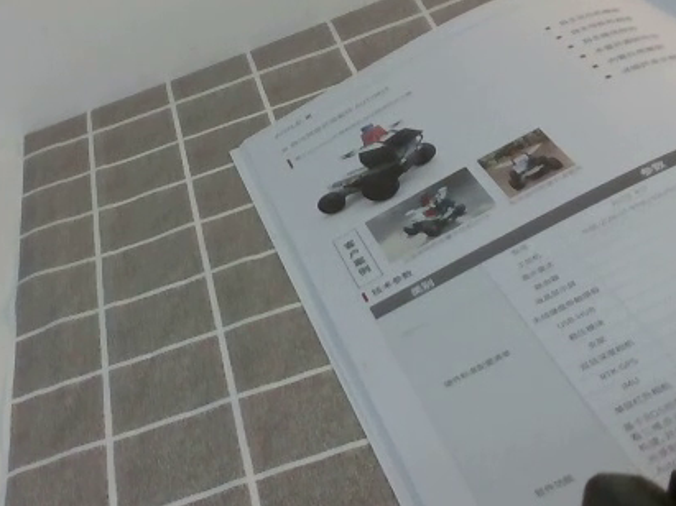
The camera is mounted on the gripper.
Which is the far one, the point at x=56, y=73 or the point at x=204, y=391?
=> The point at x=56, y=73 is the farther one.
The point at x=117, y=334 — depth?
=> I'd say 42.2 cm.
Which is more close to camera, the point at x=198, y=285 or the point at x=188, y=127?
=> Pretty sure it's the point at x=198, y=285.
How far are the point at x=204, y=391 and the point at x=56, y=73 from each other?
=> Close to 28.1 cm.
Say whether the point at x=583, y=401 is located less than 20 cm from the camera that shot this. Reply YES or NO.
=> NO
